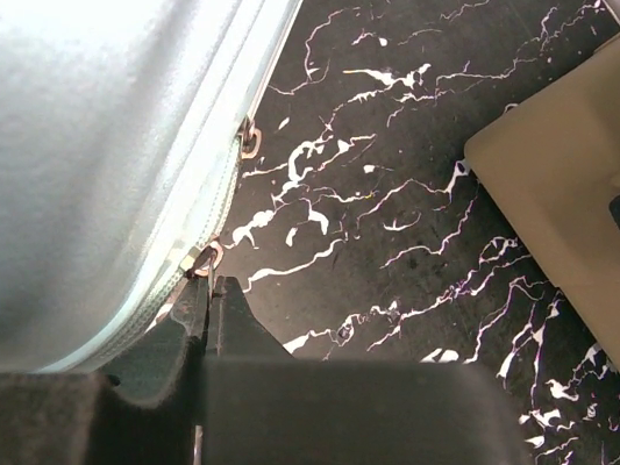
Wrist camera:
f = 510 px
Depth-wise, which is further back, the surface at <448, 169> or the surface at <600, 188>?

The surface at <448, 169>.

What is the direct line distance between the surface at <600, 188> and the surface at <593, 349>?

Around 135mm.

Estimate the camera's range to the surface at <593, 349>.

Around 351mm.

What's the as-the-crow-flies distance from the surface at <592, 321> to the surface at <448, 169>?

Around 125mm.

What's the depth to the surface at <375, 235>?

Around 311mm.

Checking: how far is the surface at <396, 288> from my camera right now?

Around 309mm.

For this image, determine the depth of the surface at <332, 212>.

Around 304mm.

